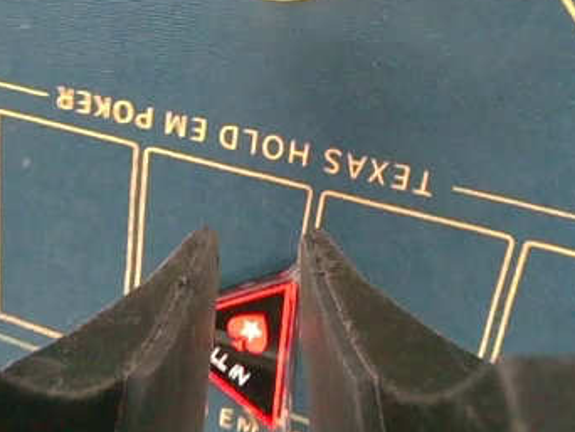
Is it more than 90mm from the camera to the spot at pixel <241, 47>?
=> Yes
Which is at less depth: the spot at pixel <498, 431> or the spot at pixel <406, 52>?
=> spot at pixel <498, 431>
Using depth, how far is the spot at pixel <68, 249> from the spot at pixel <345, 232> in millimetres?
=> 108
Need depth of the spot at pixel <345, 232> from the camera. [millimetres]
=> 215
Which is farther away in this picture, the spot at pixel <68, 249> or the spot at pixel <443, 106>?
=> spot at pixel <68, 249>
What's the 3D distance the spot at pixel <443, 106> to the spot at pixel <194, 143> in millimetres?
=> 82
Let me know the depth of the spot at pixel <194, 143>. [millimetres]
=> 219
